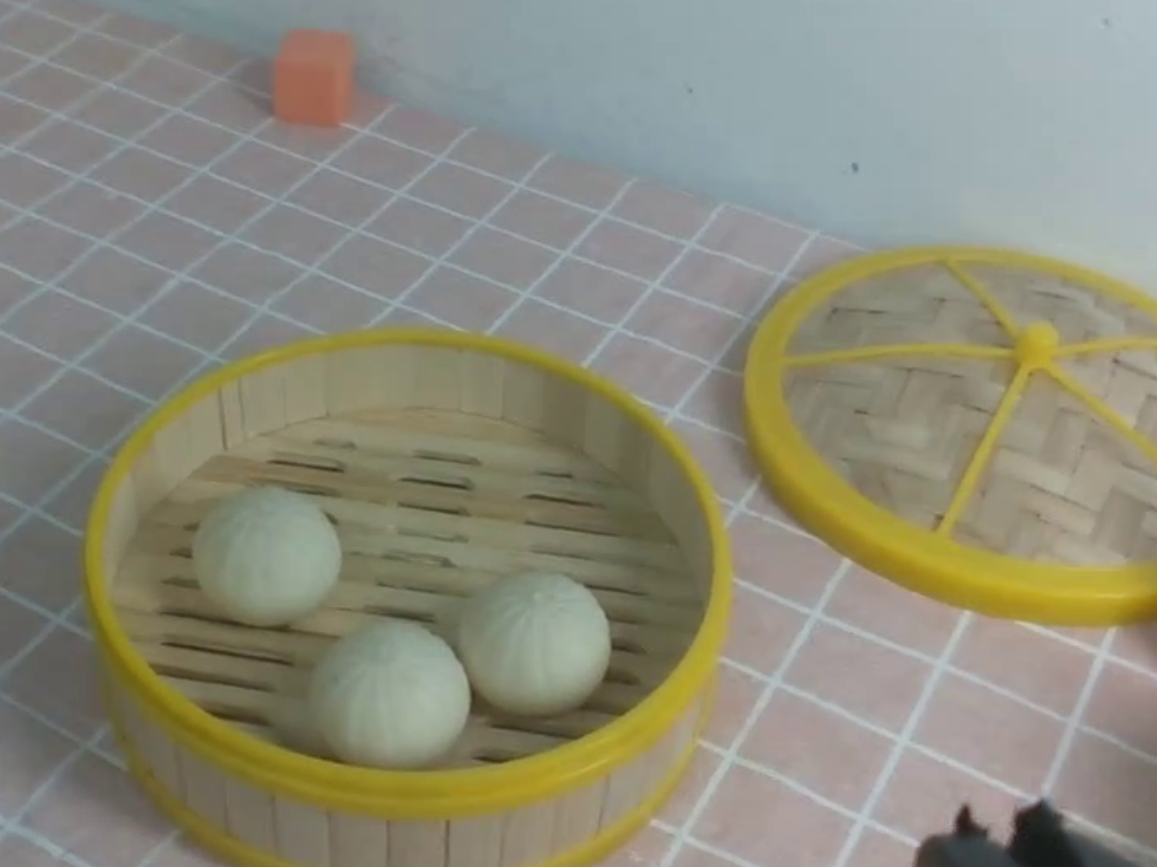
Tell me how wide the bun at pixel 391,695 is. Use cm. 5.1
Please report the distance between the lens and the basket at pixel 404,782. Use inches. 17.5
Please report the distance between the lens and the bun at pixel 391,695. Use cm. 46.1
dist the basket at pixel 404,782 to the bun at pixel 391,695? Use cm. 2.9
